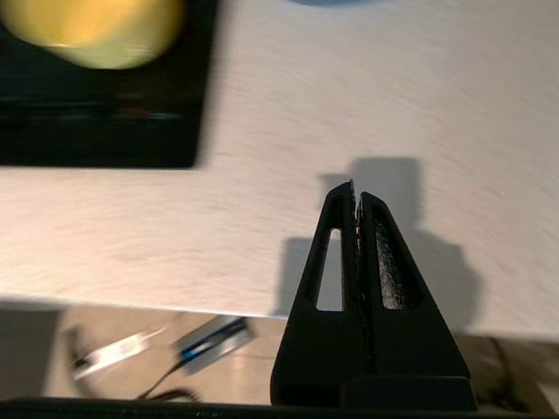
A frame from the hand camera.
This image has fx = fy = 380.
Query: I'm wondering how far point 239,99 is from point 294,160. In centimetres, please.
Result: Around 7.1 cm.
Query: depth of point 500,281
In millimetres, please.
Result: 229 mm, roughly.
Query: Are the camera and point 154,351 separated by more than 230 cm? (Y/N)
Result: N
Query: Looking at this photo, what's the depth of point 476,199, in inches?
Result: The depth is 9.7 in.
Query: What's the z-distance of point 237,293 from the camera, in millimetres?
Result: About 266 mm from the camera.
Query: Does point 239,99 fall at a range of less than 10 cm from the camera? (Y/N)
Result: N
